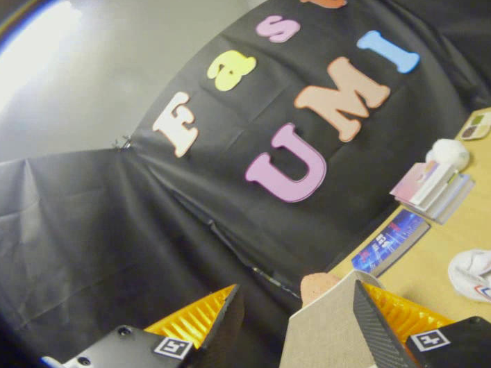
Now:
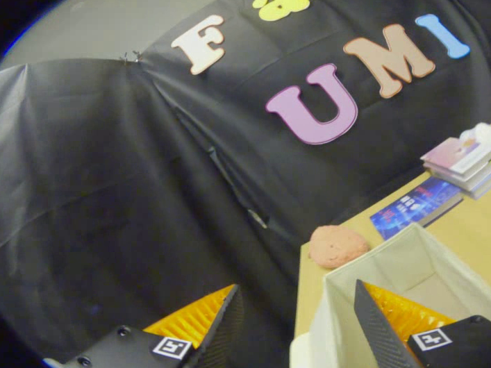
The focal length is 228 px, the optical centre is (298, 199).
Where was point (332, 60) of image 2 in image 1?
[289, 119]
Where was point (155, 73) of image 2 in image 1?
[147, 157]
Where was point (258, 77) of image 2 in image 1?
[231, 151]
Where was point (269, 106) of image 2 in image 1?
[247, 176]
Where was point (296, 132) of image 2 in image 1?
[277, 194]
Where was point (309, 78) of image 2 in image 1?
[274, 143]
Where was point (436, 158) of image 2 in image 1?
[401, 191]
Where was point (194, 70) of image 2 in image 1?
[177, 153]
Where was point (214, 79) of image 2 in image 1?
[197, 158]
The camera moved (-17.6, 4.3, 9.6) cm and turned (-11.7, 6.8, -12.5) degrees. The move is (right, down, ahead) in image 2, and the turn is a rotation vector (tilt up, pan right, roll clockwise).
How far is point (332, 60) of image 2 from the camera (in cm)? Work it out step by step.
In image 1: (289, 119)
Lens distortion: too large to triangulate
Depth by eye ≈ 73.7 cm
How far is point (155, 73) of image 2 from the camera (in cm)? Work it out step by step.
In image 1: (147, 157)
Lens distortion: too large to triangulate
Depth by eye ≈ 76.6 cm
